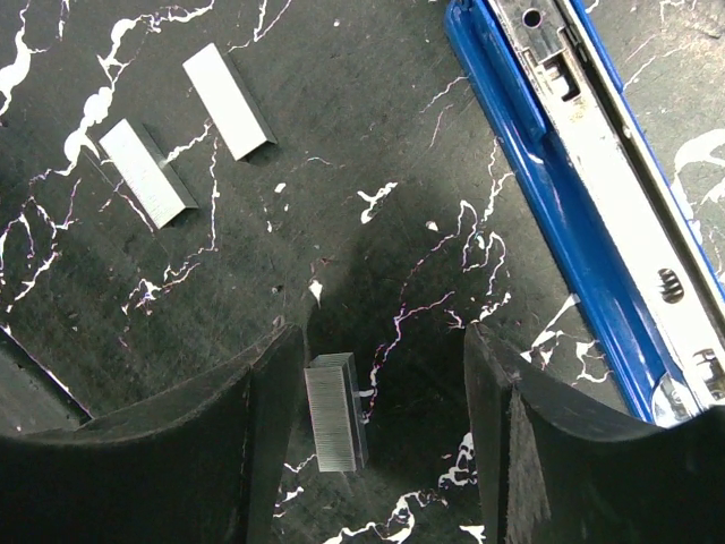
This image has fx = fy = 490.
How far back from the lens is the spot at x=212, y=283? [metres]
Roughly 0.171 metres.
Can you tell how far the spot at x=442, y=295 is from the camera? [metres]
Approximately 0.151 metres.
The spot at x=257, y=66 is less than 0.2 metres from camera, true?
yep
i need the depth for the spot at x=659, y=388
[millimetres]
It's about 129 millimetres away.
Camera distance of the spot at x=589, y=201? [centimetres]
It's roughly 11.3 centimetres from the lens.
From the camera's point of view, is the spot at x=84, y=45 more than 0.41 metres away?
nope
